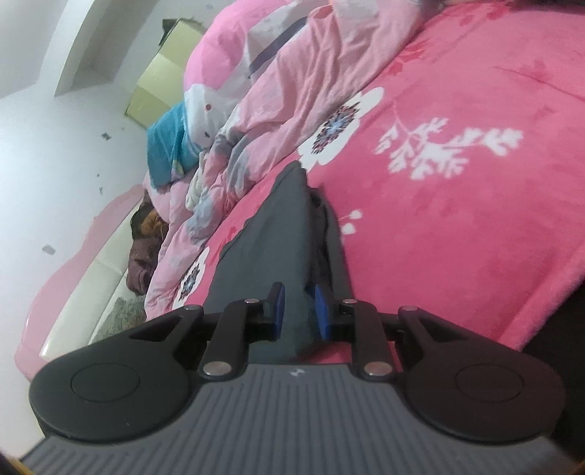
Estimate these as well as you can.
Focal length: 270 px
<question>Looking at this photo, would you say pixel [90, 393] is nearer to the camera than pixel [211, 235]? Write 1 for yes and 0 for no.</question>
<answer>1</answer>
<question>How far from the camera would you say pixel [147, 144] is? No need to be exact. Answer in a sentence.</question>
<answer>Relative to the camera, pixel [147, 144] sits at a depth of 35 inches.</answer>
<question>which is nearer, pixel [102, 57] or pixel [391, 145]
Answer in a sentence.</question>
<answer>Of pixel [102, 57] and pixel [391, 145], the lower depth value goes to pixel [391, 145].</answer>
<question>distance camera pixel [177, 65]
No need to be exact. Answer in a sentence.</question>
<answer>The camera is separated from pixel [177, 65] by 68 inches.</answer>
